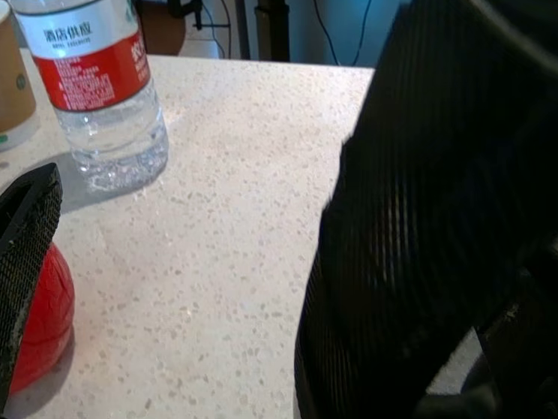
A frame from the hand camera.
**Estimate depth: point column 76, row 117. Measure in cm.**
approximately 26.9 cm

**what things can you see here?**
there's a clear water bottle with a red and white label, part of a brown cup, a shiny red rounded object, a speckled pale tabletop, some cables in the background and black gripper parts.

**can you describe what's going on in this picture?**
a close-up view looks across a pale speckled tabletop, with black ribbed gripper parts at the left and right. a water bottle and part of a brown cup stand at the upper left, and a red rounded object is partly hidden behind the left gripper part. behind the table there are some dark shapes and hanging cables.

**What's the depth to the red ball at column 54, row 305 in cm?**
approximately 18.8 cm

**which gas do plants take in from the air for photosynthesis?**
carbon dioxide

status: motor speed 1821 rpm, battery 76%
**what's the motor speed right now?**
1821 rpm

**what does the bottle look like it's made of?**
it looks like clear plastic.

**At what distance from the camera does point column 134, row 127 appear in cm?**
approximately 28.8 cm

